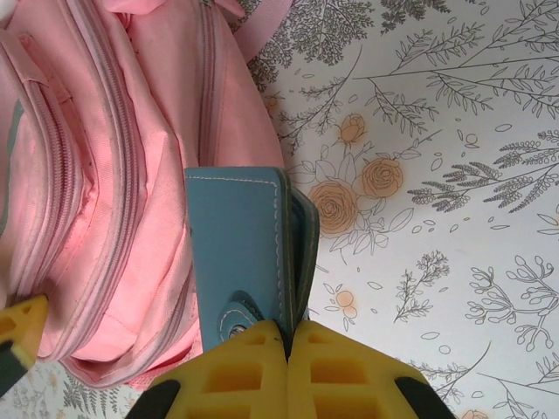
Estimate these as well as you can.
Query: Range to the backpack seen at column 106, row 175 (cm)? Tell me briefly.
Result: Its depth is about 18.7 cm.
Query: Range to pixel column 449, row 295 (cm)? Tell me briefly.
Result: Its depth is about 20.9 cm.
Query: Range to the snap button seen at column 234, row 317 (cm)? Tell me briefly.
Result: Its depth is about 10.8 cm.
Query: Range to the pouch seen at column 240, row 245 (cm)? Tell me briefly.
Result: Its depth is about 10.1 cm.
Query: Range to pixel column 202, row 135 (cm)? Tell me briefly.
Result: Its depth is about 20.7 cm.
